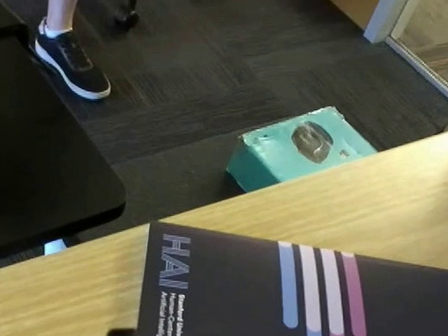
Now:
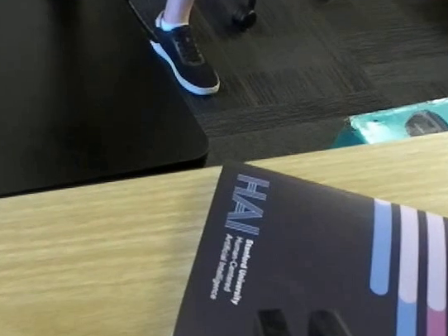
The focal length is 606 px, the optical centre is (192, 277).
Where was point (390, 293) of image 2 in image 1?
[300, 325]
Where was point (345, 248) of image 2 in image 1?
[260, 291]
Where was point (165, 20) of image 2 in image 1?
[49, 26]
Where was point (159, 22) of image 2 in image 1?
[43, 29]
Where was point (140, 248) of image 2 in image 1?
[88, 313]
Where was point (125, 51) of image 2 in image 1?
[35, 106]
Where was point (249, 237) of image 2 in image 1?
[180, 292]
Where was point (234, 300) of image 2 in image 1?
out of view
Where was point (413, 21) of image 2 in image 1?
[285, 12]
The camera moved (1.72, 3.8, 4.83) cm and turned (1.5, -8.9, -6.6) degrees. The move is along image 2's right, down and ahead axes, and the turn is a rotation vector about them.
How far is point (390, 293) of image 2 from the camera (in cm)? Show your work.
Match in image 1: (300, 325)
Lens distortion: small
Corrected for the turn = (300, 325) rotated by (-1.5, 8.9, 6.6) degrees = (393, 361)
Parallax in y = 361 − 293 = 68 px
Pixels from centre = 361 − 277 = 84 px
Depth = (focal length × move down − pixels from centre × move ahead) ÷ parallax = (606 × 3.8 − 84 × 4.83) ÷ 68 = (2302.8 − 405.72) ÷ 68 = 1897.08 ÷ 68 = 27.9 cm
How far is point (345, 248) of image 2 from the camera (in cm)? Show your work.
Match in image 1: (260, 291)
Lens distortion: small
Corrected for the turn = (260, 291) rotated by (-1.5, 8.9, 6.6) degrees = (355, 321)
Parallax in y = 321 − 248 = 73 px
Pixels from centre = 321 − 277 = 44 px
Depth = (focal length × move down − pixels from centre × move ahead) ÷ parallax = (606 × 3.8 − 44 × 4.83) ÷ 73 = (2302.8 − 212.52) ÷ 73 = 2090.28 ÷ 73 = 28.6 cm
